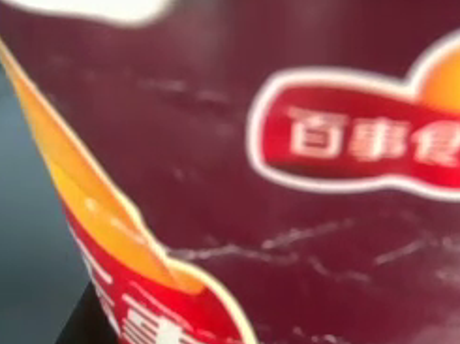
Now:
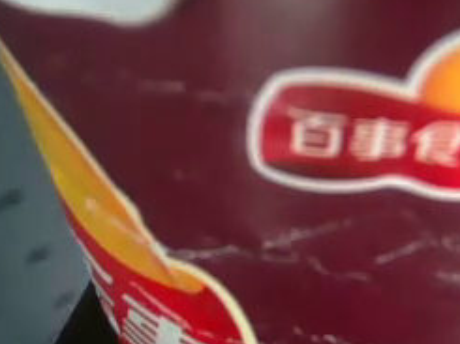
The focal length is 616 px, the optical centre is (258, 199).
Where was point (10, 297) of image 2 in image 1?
out of view
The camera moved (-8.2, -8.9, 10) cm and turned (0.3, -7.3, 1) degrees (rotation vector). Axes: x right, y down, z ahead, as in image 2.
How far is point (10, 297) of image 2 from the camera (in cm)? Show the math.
Match in image 1: out of view, so can't triangulate
Depth ≈ 17.3 cm
